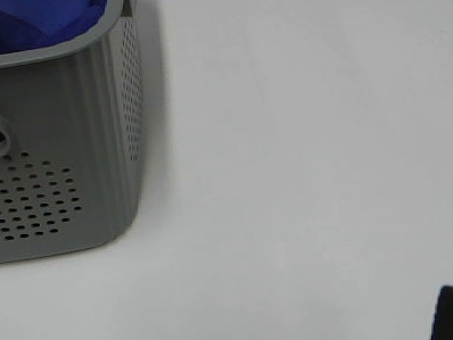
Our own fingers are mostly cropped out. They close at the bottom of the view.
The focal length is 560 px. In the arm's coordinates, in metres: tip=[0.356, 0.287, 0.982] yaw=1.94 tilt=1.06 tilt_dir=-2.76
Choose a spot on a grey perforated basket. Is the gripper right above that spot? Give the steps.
Grey perforated basket: at (55, 189)
Spot straight below the gripper: below the picture
Offset right in the picture ≈ -0.102 m
Offset up in the picture ≈ 0.182 m
Picture right, in the arm's axes = (cos(yaw), sin(yaw)) = (cos(1.94), sin(1.94)) = (-0.361, 0.933)
Picture up, in the arm's axes = (-sin(yaw), cos(yaw)) = (-0.933, -0.361)
Move = offset right × picture right + offset up × picture up = -0.102 × (-0.361, 0.933) + 0.182 × (-0.933, -0.361) = (-0.133, -0.161) m
New position = tip + move = (0.356, 0.287) + (-0.133, -0.161) = (0.223, 0.126) m
Distance to move = √((-0.133)² + (-0.161)²) = 0.209 m
Lined up (within 0.02 m)? 0.209 ≥ 0.02, so no
